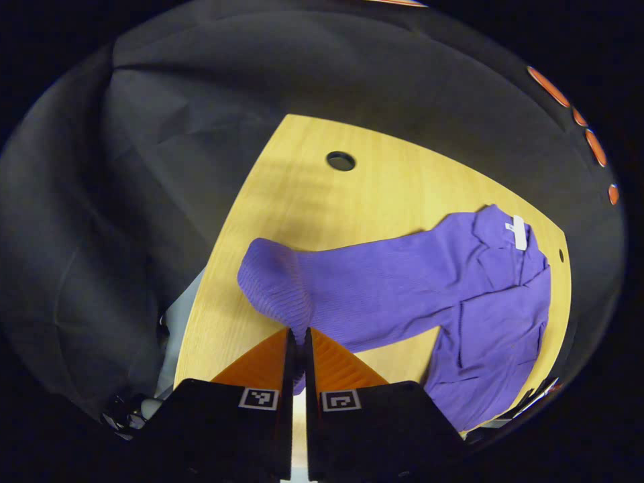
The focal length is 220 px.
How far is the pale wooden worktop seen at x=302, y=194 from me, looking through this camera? I'd say 33.5 centimeters.
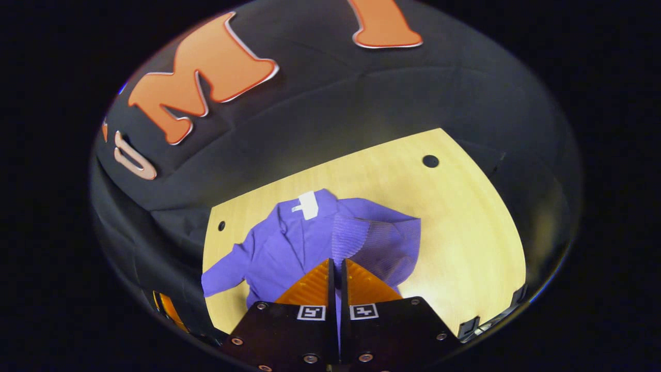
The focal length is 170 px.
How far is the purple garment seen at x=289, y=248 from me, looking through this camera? I'd say 40.9 centimeters.
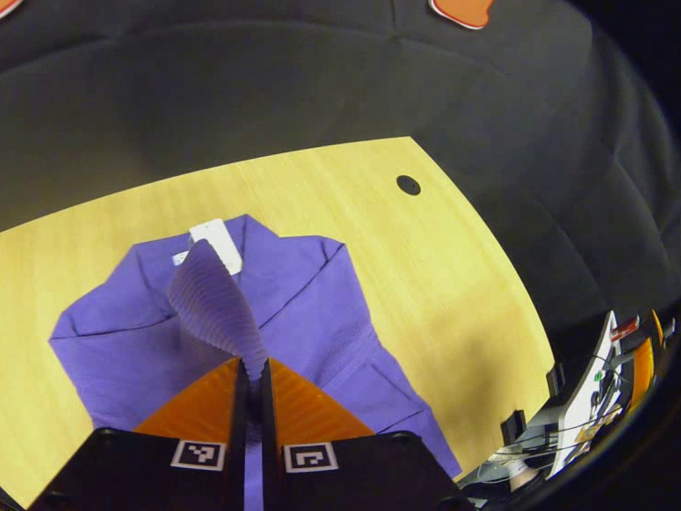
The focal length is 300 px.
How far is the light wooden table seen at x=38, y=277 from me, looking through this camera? I'd say 28.7 centimeters.
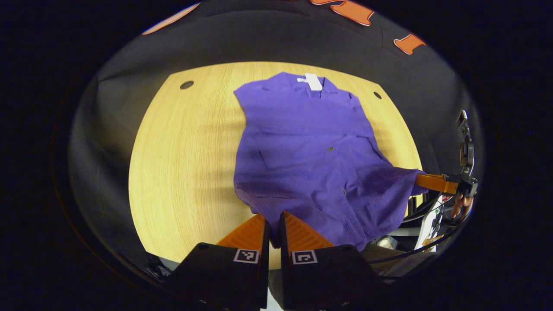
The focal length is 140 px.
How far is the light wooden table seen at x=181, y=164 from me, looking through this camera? I'd say 25.9 centimeters.
